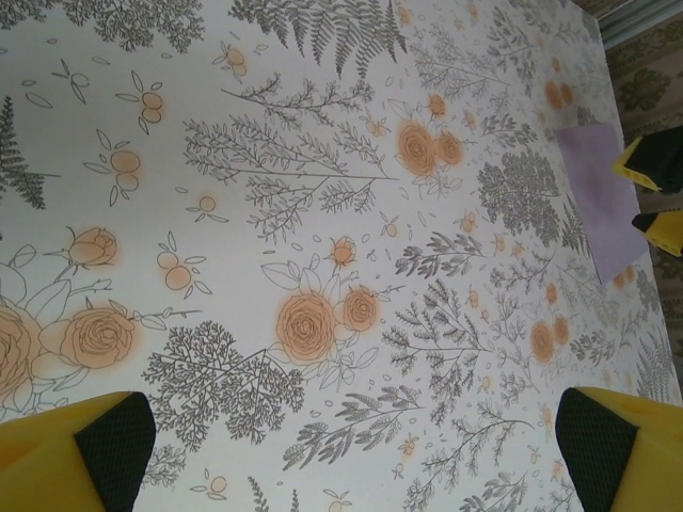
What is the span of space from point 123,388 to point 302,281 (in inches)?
4.22

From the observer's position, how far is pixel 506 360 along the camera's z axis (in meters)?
0.356

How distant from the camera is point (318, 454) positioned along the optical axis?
235mm

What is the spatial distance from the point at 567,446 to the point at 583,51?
2.206ft

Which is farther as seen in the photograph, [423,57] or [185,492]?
[423,57]

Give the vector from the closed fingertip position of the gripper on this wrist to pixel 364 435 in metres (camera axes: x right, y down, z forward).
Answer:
(0.010, 0.076, 0.162)

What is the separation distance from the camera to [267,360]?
0.226m

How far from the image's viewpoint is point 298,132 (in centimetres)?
26.5

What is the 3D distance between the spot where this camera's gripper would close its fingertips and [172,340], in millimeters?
135

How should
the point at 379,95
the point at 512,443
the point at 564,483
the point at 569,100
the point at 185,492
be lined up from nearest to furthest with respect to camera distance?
1. the point at 185,492
2. the point at 379,95
3. the point at 512,443
4. the point at 564,483
5. the point at 569,100

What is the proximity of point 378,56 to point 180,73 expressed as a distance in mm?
162

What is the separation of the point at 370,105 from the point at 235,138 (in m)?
0.118

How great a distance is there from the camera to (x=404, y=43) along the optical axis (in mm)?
346

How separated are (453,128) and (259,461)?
0.301 m

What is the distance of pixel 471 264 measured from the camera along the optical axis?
0.349 meters

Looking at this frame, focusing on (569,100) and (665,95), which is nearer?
(569,100)

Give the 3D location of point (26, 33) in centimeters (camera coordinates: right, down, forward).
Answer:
(-14.2, -10.0, 18.4)

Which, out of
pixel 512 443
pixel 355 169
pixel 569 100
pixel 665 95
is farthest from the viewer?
pixel 665 95

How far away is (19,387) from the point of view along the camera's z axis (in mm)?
162

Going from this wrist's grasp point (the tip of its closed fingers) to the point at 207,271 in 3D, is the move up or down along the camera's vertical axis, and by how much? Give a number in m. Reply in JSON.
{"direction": "up", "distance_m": 0.027}

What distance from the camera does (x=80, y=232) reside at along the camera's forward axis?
0.184 metres

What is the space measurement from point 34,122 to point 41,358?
10.2 cm

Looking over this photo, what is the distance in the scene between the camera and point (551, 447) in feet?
1.228

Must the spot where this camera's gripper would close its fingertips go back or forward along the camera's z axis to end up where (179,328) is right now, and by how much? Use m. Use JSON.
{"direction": "forward", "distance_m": 0.108}

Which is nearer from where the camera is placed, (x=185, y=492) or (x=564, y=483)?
(x=185, y=492)

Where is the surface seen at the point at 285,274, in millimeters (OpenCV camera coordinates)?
(-35, 10, 242)

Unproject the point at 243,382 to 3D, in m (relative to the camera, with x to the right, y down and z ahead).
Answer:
(-0.053, 0.066, 0.216)
